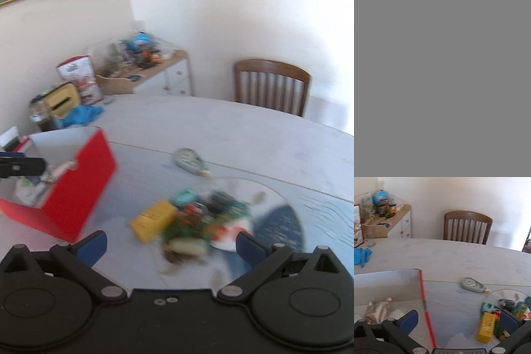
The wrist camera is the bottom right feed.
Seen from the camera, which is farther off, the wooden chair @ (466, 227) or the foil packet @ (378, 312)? the wooden chair
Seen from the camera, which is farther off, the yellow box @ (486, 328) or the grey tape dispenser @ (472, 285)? the grey tape dispenser
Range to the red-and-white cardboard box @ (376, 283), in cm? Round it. 29 centimeters
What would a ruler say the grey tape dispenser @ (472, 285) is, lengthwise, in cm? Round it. 8 centimeters
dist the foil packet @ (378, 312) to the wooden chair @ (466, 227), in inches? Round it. 44 inches
